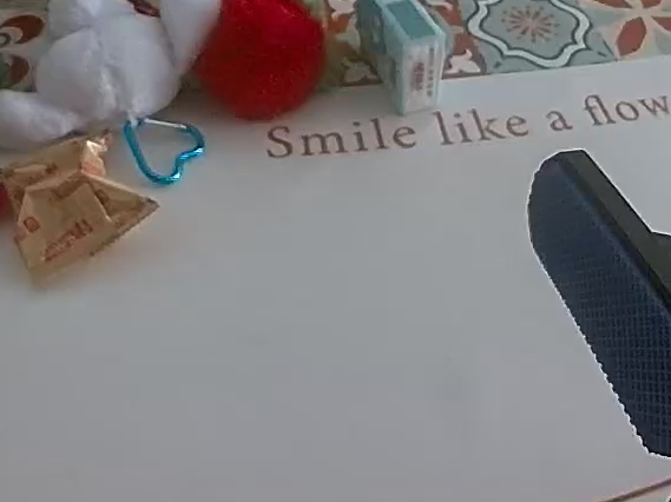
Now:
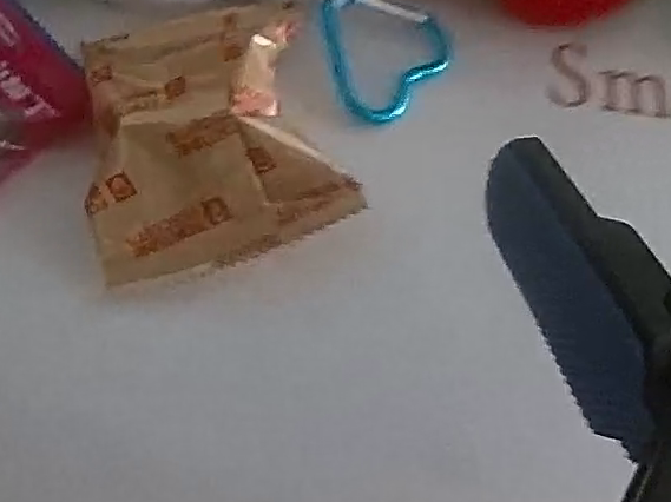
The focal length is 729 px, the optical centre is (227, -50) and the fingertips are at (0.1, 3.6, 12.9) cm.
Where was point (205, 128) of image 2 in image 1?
[69, 183]
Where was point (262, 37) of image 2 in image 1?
[92, 142]
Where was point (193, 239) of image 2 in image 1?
[74, 245]
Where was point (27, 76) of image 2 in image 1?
out of view
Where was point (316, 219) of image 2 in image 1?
[134, 220]
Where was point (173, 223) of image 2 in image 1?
[62, 238]
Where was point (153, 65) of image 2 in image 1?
[37, 165]
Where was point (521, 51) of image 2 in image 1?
[249, 134]
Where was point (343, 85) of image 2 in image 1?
[143, 167]
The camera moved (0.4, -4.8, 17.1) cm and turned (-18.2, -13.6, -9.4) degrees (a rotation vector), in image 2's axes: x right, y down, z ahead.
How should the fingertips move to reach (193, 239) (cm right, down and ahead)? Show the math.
Match in image 1: (74, 245)
Lens distortion: noticeable, but triangulation still works here
Without the rotation = (74, 245) rotated by (18.2, 13.6, 9.4) degrees = (230, -17)
Parallax in y = -17 − 239 = -256 px
Pixels from centre = -17 − (-50) = 33 px
Depth = (focal length × move down − pixels from centre × move ahead) ÷ parallax = (729 × (-4.8) − 33 × 17.1) ÷ (-256) = (-3499.2 − 564.3) ÷ (-256) = -4063.5 ÷ (-256) = 15.9 cm
Right of the camera ≈ -0.8 cm
Down from the camera ≈ 6.7 cm
From the fingertips = (right, down, depth) − fingertips = (-0.8, 6.7, 15.9) − (0.1, 3.6, 12.9) = (-0.9, 3.1, 3.0) cm
Is that point where the fingertips would close? no
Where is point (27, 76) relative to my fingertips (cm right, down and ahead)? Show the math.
Match in image 1: out of view, so can't triangulate
Depth by eye ≈ 20.4 cm
Right of the camera ≈ -5.8 cm
Down from the camera ≈ 3.7 cm
From the fingertips = (right, down, depth) − fingertips = (-5.8, 3.7, 20.4) − (0.1, 3.6, 12.9) = (-5.9, 0.1, 7.5) cm
Is that point where the fingertips would close? no
